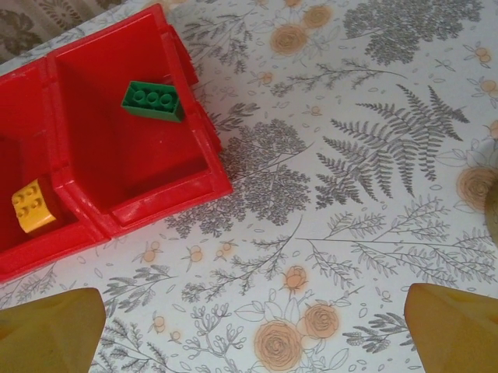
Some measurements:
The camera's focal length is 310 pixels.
### How much higher or lower than the tool line is the small green plastic brick, as seen by the wrist camera, in millimeters?
up: 19

### What is the remaining forward travel for the fingers to reach the small green plastic brick, in millimeters? Number only.
255

### Which way is the small green plastic brick, left or right of the gripper jaws?
left

